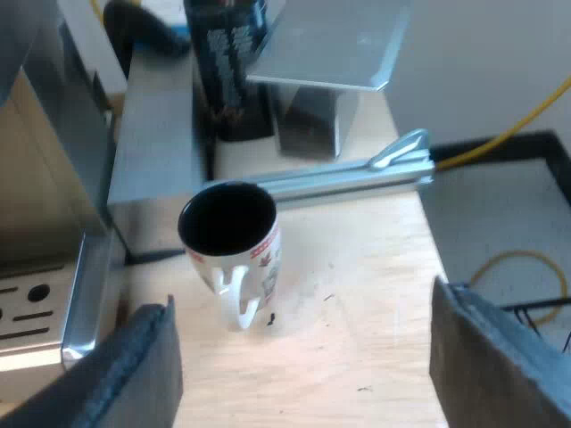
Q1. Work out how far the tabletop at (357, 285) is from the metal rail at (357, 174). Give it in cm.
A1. 12.3 cm

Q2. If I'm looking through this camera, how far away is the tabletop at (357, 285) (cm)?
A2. 51.0 cm

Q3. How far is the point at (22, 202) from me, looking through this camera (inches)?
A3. 18.5 in

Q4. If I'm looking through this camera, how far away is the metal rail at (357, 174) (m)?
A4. 0.564 m

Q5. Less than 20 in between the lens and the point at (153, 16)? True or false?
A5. false

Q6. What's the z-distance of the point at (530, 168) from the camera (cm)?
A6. 180.1 cm

